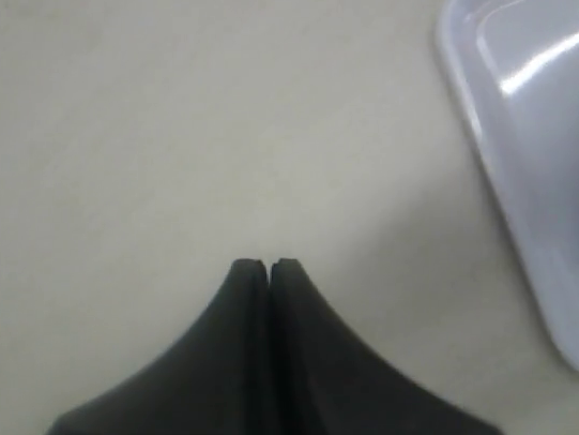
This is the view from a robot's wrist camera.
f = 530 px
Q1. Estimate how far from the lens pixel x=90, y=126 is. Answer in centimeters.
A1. 29.9 centimeters

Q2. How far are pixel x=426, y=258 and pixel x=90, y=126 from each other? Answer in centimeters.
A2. 19.8 centimeters

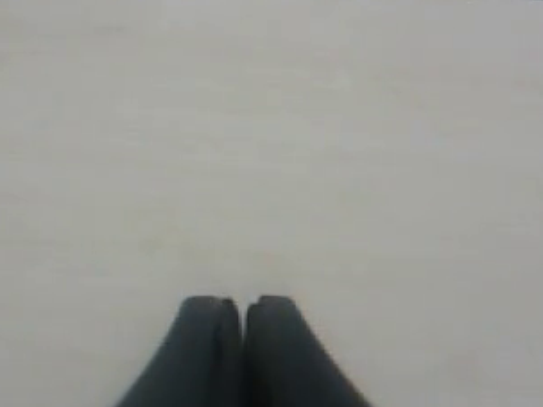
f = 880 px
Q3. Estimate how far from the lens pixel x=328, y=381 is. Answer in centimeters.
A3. 9.3 centimeters

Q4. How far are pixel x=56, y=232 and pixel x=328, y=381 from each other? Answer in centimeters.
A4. 32.0 centimeters

